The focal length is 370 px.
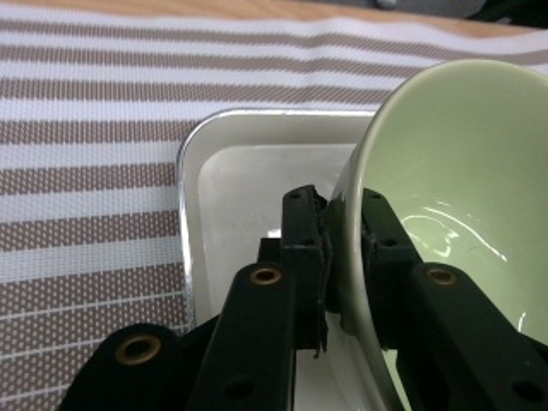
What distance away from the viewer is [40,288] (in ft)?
0.44

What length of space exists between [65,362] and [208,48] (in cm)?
16.0

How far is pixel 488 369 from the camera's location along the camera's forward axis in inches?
1.90

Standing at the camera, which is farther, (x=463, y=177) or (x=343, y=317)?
(x=463, y=177)

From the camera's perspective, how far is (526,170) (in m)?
0.11

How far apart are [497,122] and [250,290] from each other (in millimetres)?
88

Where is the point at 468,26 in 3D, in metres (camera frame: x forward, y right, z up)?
(0.283, 0.154, 0.142)

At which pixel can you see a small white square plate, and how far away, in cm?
(242, 180), 16.8 cm

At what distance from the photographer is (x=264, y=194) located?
0.17 metres

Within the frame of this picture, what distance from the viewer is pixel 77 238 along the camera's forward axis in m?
0.14

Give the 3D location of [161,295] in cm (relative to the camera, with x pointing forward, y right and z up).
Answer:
(14.2, -4.2, -3.4)

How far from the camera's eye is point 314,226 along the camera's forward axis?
84 mm

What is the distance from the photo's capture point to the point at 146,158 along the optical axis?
0.16 m

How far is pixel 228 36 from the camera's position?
212mm

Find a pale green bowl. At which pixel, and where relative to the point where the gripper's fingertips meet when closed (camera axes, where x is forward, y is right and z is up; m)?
(499, 197), offset (0.013, 0.062, 0.009)

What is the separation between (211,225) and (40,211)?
6.4 centimetres

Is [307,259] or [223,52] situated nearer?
[307,259]

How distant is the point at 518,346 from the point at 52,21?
229mm

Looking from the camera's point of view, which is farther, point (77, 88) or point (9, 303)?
point (77, 88)
